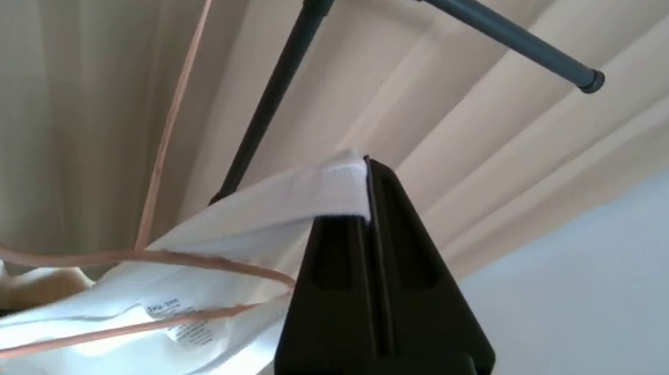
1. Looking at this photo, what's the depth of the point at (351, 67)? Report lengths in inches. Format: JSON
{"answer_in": 23.2}
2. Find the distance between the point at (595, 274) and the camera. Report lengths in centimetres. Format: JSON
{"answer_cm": 90.9}
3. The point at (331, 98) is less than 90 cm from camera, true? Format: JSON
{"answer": true}
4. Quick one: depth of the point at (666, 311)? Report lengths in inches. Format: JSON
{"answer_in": 31.5}
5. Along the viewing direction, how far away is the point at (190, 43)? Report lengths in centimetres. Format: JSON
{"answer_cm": 54.5}
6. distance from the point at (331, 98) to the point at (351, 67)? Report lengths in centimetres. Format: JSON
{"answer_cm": 7.2}
